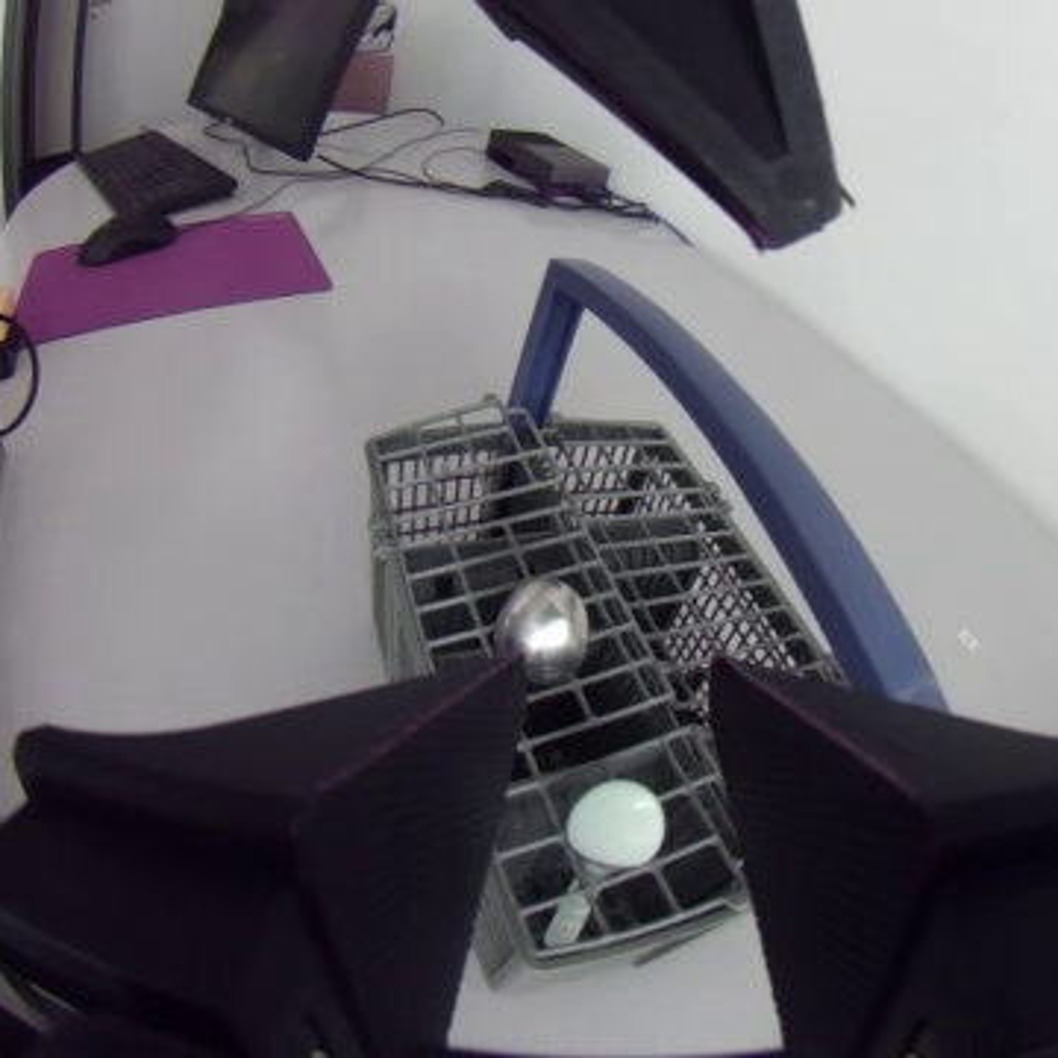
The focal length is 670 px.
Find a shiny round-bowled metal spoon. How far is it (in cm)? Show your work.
Pixel: (545, 624)
Edge pixels: (543, 580), (543, 680)
Size in the image = 680 - 580 = 100 px
Real size ≈ 3.1 cm
Depth = focal length × real size / size in the image = 670 × 3.1 / 100 = 20.8 cm
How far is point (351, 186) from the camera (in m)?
0.843
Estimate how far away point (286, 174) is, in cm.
83.4
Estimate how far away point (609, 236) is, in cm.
90.9
